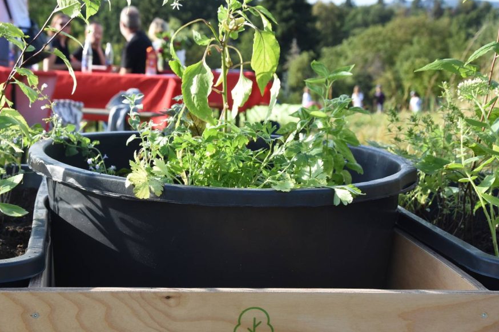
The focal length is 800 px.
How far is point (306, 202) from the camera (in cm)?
131.6
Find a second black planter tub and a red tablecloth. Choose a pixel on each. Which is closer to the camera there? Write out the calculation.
Second black planter tub: pixel (216, 228), depth: about 133.5 cm
Red tablecloth: pixel (89, 86), depth: about 440.1 cm
Comparison: 133.5 < 440.1
Closer: second black planter tub
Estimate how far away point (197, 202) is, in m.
1.304
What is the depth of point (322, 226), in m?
1.363
